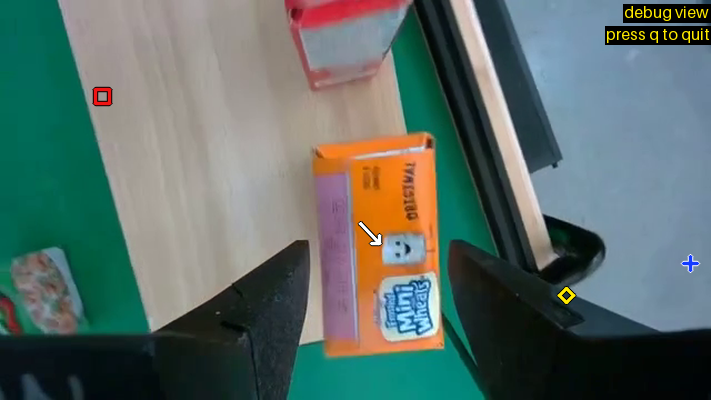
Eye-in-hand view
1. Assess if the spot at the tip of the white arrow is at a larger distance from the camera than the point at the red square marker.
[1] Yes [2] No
2
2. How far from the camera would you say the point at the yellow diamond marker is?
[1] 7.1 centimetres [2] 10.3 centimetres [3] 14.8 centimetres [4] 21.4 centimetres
1
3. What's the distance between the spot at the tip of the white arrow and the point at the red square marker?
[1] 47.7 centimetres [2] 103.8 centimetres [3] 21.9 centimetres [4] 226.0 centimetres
3
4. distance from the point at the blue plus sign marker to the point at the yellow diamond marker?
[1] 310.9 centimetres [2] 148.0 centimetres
2
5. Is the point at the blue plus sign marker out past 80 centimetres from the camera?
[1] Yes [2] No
1
